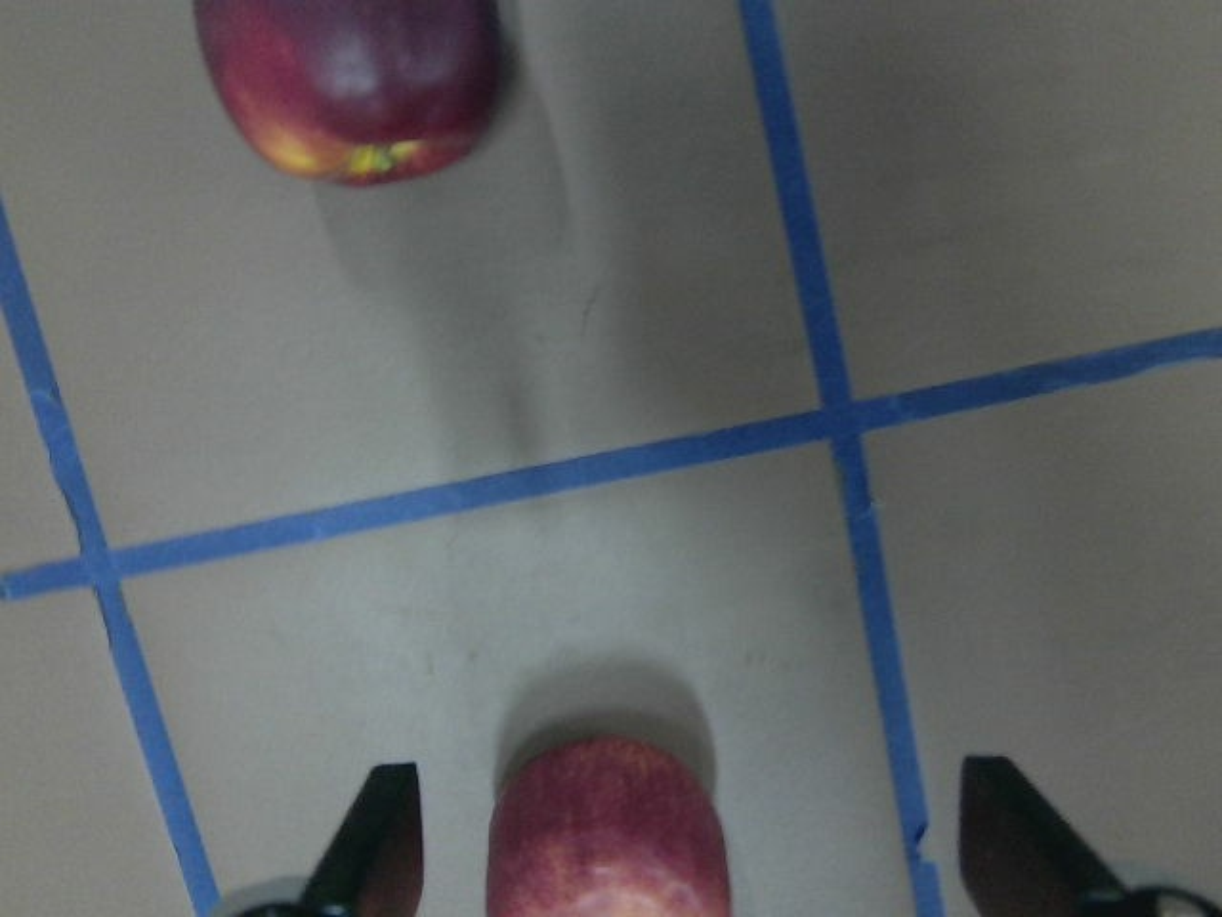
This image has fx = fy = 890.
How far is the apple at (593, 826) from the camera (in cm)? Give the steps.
Physical size ≈ 7.0 cm
Opposite edges: (491, 826), (720, 826)
Apparent size = 720 − 491 = 229 px
Depth = focal length × physical size / apparent size = 890 × 7.0 / 229 = 27.2 cm
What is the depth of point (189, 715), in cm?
28.8
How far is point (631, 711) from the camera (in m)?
0.292
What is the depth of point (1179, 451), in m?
0.282
